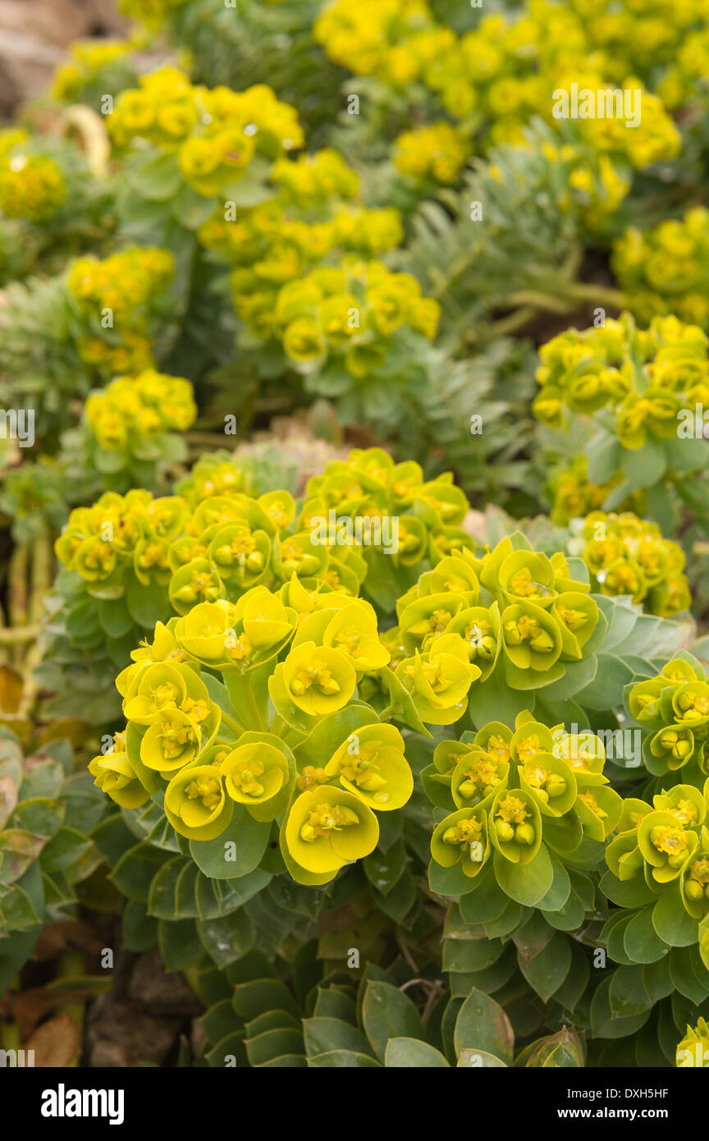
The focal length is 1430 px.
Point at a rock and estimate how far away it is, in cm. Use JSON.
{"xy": [126, 1034], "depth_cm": 62.2}
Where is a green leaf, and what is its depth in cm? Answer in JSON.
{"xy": [233, 847], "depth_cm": 46.6}
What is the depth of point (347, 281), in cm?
70.6
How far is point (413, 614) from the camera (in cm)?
49.9
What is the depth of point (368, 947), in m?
0.565
